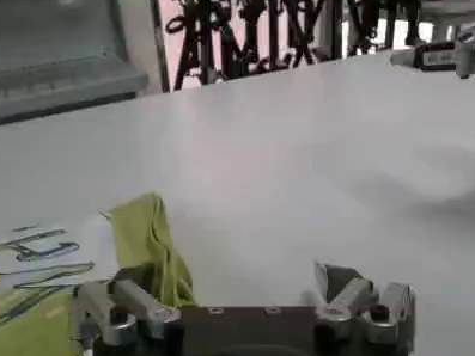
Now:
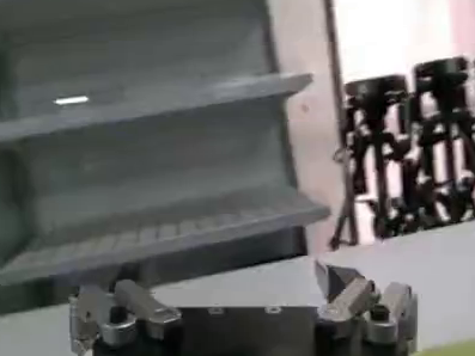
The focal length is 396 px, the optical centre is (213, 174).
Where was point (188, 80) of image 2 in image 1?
out of view
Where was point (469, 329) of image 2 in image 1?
[184, 154]
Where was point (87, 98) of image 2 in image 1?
out of view
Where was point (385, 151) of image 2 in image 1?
[211, 20]
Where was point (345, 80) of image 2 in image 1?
out of view
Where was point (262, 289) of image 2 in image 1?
[20, 139]
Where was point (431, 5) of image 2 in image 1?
out of view
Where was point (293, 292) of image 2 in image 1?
[49, 138]
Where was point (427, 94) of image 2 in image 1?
out of view
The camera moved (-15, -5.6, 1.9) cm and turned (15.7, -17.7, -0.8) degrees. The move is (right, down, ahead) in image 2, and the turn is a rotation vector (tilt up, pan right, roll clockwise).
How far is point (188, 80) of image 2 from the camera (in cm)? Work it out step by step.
In image 1: out of view, so can't triangulate
Depth by eye ≈ 138.3 cm
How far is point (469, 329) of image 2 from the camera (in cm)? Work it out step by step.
In image 1: (184, 154)
Lens distortion: small
Corrected for the turn = (184, 154) rotated by (-15.7, 17.7, 0.8) degrees = (309, 266)
Shift in x = 309 - 469 = -160 px
Pixels from centre = 309 - 213 = 96 px
Depth = (focal length × move right - pixels from centre × move ahead) / shift = (396 × (-15) - 96 × 1.9) / (-160) = (-5940 - 182.4) / (-160) = -6122.4 / (-160) = 38.3 cm
